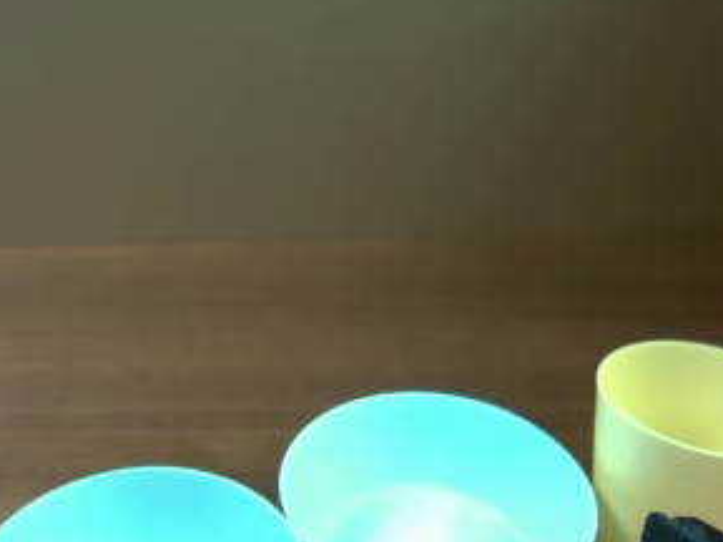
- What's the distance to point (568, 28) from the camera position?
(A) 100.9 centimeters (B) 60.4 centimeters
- B
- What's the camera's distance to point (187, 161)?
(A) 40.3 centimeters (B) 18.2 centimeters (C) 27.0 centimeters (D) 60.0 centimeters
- D
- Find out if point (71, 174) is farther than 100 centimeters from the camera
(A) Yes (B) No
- B
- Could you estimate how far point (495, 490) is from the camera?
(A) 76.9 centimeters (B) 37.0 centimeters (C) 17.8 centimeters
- B
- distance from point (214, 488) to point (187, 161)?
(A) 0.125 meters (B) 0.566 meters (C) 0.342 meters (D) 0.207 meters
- C
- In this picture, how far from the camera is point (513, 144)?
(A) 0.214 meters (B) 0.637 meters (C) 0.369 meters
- B
